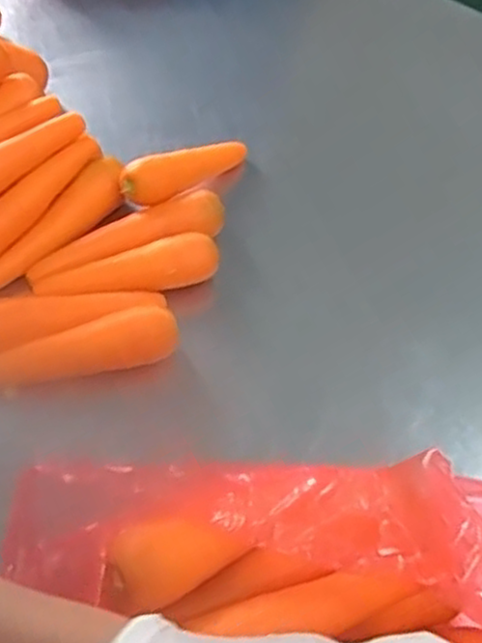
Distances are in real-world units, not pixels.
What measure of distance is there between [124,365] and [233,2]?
50.9 cm

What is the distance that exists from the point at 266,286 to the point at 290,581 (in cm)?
29.7

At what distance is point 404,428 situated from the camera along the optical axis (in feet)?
1.922

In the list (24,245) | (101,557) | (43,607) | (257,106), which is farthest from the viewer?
(257,106)

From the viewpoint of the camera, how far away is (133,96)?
0.777 m

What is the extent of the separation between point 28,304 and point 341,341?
27.5cm

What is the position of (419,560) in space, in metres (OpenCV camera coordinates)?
(0.098, 0.133, 0.415)

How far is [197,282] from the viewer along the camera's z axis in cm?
62.1

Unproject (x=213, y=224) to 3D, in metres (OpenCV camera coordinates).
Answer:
(-0.026, -0.089, 0.642)

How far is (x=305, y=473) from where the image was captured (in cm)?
45.4

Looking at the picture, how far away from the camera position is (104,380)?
568 millimetres

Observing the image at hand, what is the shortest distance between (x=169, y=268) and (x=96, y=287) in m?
0.065

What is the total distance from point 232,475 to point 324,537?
67 millimetres

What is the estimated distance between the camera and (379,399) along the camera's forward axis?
1.988 feet

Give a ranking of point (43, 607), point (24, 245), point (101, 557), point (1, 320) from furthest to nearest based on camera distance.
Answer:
point (24, 245), point (1, 320), point (101, 557), point (43, 607)

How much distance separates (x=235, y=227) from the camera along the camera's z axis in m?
0.703

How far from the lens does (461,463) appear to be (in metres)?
0.567

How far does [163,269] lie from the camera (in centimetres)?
60.0

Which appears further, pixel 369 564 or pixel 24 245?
pixel 24 245

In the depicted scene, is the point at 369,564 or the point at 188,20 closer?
the point at 369,564

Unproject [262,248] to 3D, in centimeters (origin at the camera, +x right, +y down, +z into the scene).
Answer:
(1.9, -7.1, 69.3)

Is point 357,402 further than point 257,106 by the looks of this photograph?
No

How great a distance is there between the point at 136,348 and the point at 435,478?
0.248 meters
